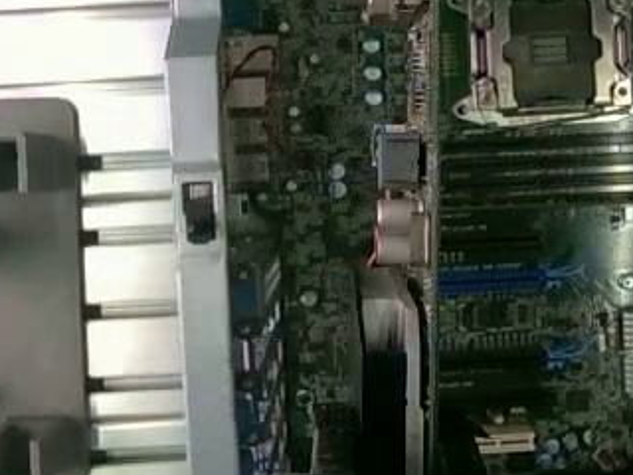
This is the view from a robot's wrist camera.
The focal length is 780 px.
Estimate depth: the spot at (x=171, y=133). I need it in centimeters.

Approx. 25.0 cm

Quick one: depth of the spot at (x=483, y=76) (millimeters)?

Approx. 387 mm

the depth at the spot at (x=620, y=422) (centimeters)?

Approx. 40.4 cm

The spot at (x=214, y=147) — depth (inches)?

Approx. 9.8 in

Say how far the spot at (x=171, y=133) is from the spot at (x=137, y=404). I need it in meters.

Approx. 0.226 m

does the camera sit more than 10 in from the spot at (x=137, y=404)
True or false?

True

